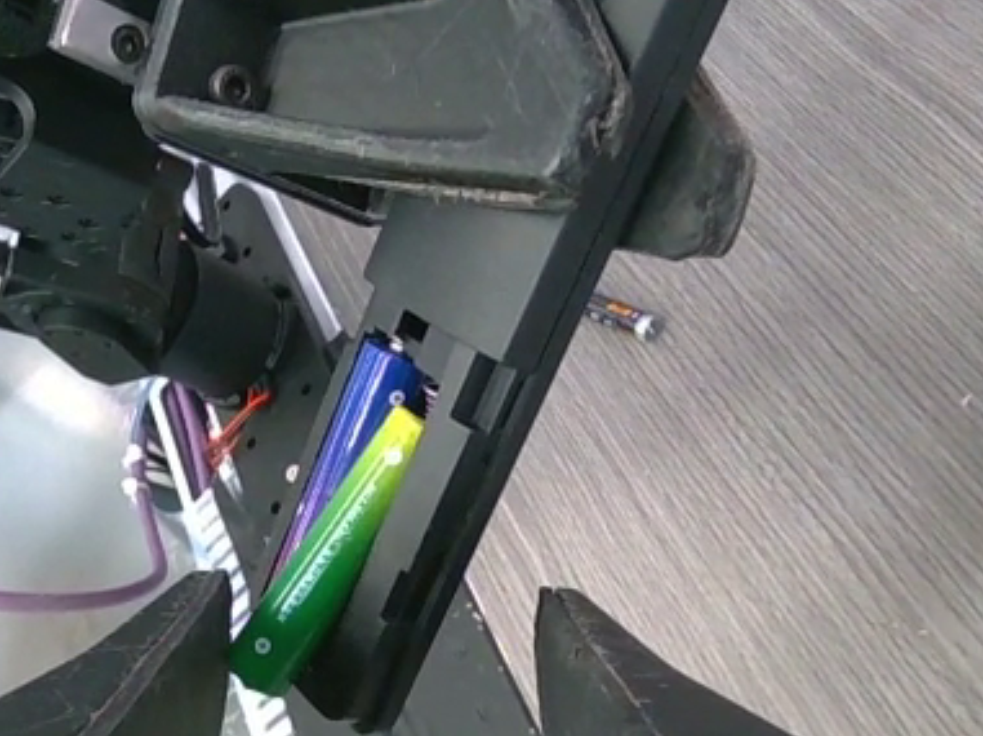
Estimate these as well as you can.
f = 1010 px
Operator: Tell me how long the green battery near [305, 600] is, end to end.
A: 4.3 cm B: 13.7 cm C: 7.7 cm
Robot: A
Operator: Along the viewing direction, how far away is the green battery near [305, 600]?
A: 7.4 cm B: 2.1 cm C: 13.6 cm D: 4.0 cm
Robot: C
Operator: Estimate the true distance between the blue battery near [385, 380] and the green battery near [305, 600].
A: 12.2 cm B: 6.2 cm C: 3.2 cm D: 23.9 cm
Robot: C
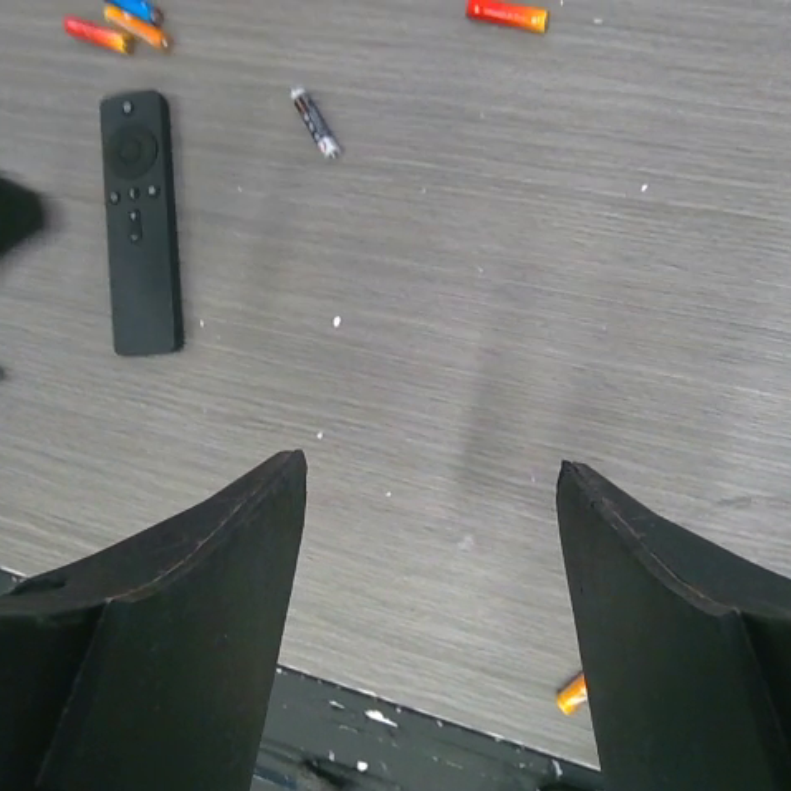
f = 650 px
Operator: Tell me how long the remote near [134, 119] is, end to end.
A: 5.9 cm B: 15.0 cm C: 9.4 cm D: 3.7 cm
Robot: B
Operator: Along the viewing direction, how far away is the red-orange battery near [86, 32]?
A: 13.3 cm B: 8.0 cm C: 37.4 cm D: 22.3 cm
Robot: C
Operator: Estimate the true distance between the remote near [134, 119] and the red-orange battery near [86, 32].
A: 13.7 cm B: 6.5 cm
Robot: B
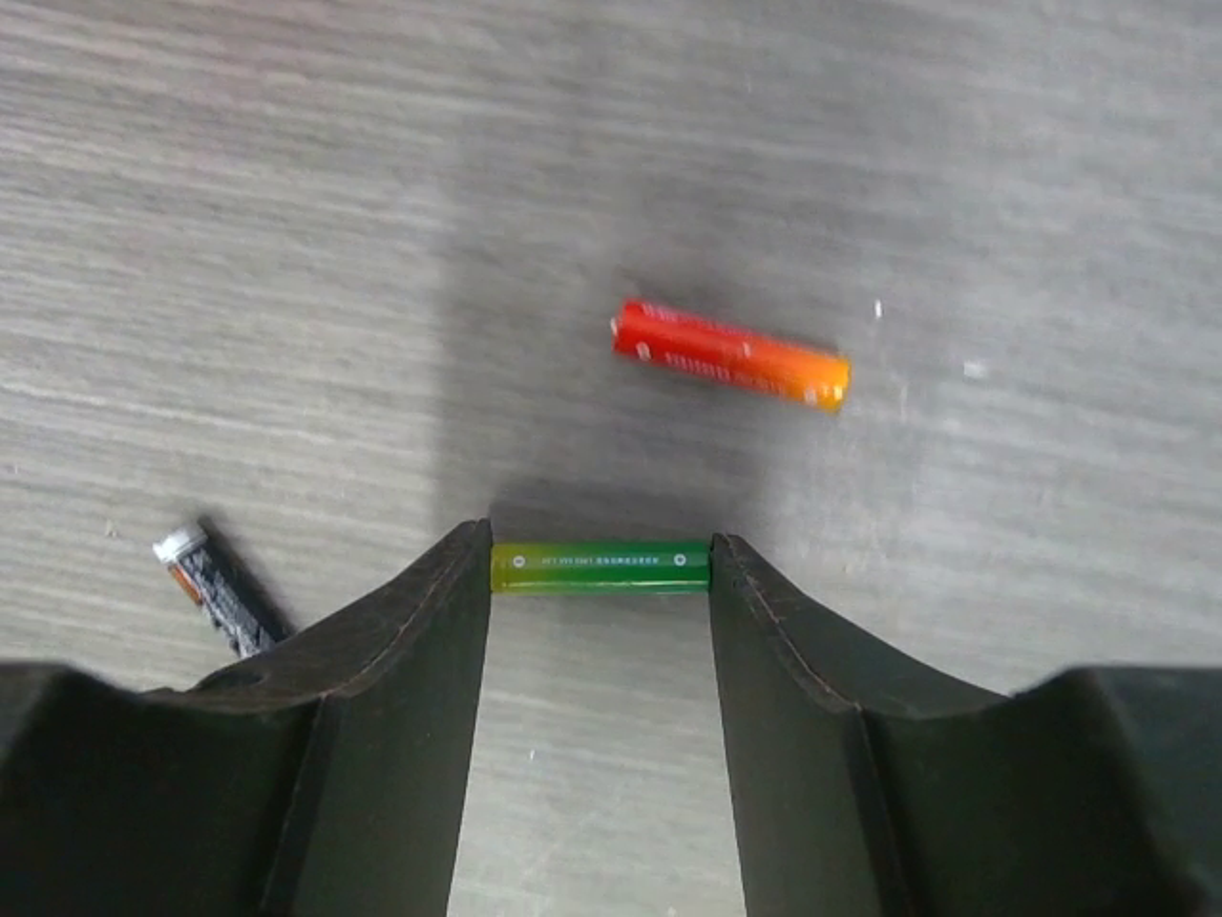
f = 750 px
Operator: Tell me how long the red-orange battery near [694, 344] is, end to end.
A: 9.4 cm B: 20.6 cm C: 4.3 cm D: 45.1 cm
Robot: C
Operator: Along the viewing direction, how far away is the red-orange battery near [694, 344]?
A: 13.2 cm B: 36.2 cm C: 8.0 cm D: 21.9 cm
Robot: A
Operator: Estimate the true distance between the green battery near [596, 568] and the red-orange battery near [694, 344].
A: 4.6 cm B: 3.2 cm
Robot: A
